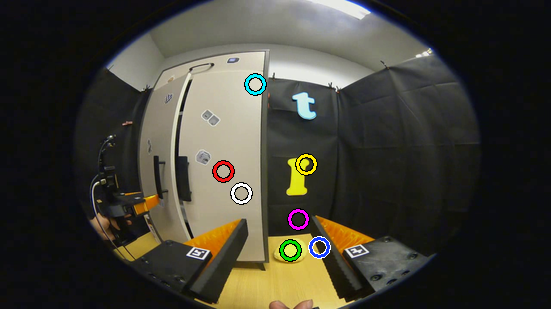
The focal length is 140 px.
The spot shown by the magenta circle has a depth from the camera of 101.7 cm.
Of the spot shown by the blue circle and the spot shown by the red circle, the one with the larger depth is the spot shown by the red circle.
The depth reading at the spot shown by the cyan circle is 39.0 cm.
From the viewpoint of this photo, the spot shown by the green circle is 52.2 cm away.
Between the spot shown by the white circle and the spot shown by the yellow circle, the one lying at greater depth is the spot shown by the yellow circle.
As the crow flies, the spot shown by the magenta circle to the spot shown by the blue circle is 104.2 cm.
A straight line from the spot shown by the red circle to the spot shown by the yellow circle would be 77.9 cm long.
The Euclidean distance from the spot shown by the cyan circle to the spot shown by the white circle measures 39.4 cm.
